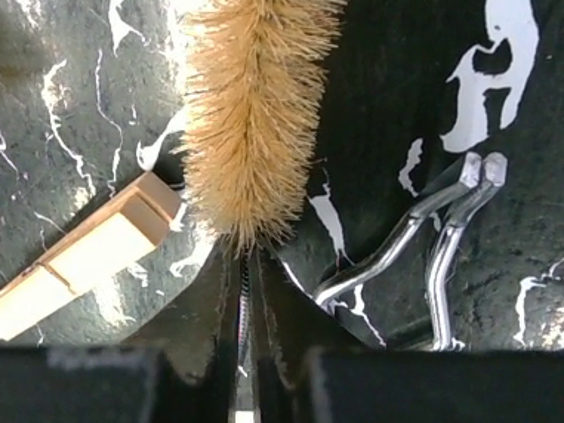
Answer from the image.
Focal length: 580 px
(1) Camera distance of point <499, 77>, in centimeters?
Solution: 10.8 cm
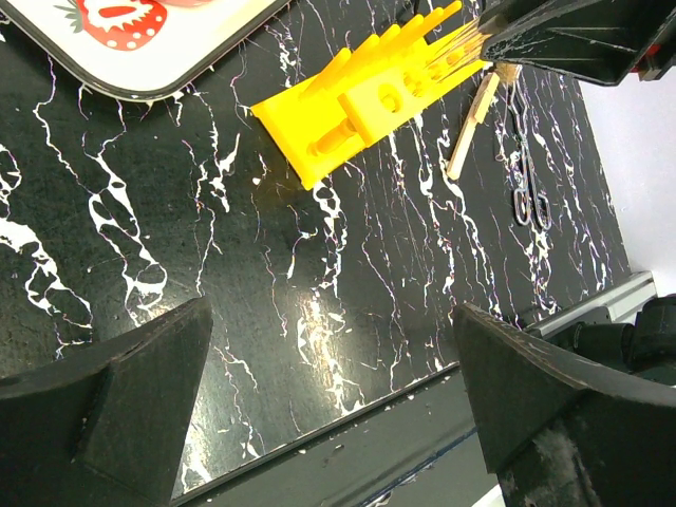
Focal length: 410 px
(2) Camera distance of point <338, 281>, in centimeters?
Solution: 34.6 cm
